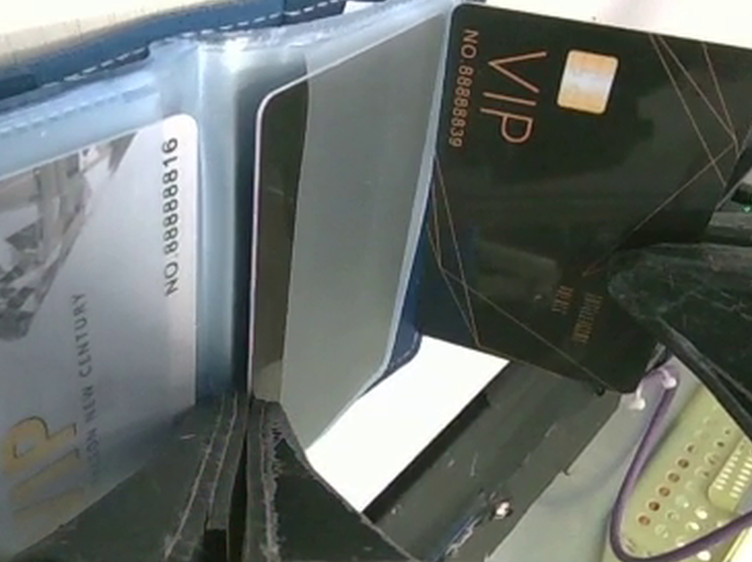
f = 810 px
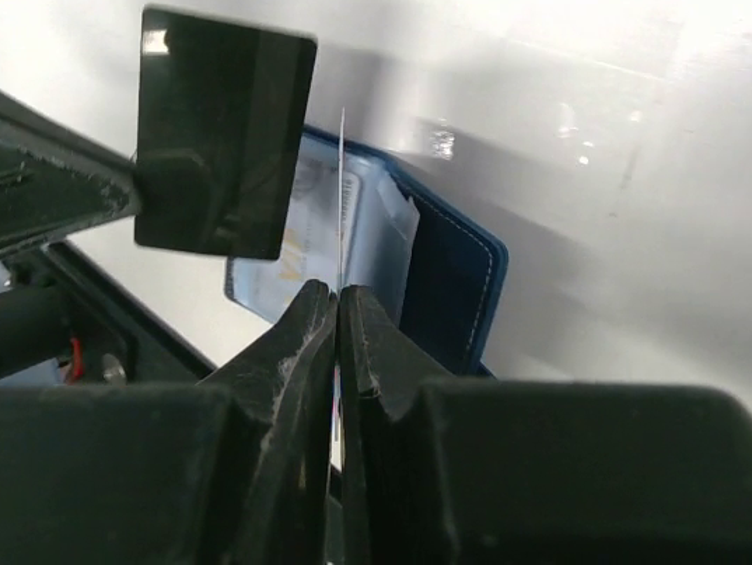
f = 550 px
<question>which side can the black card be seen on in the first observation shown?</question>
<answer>Right</answer>
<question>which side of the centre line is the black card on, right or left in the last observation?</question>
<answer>Left</answer>
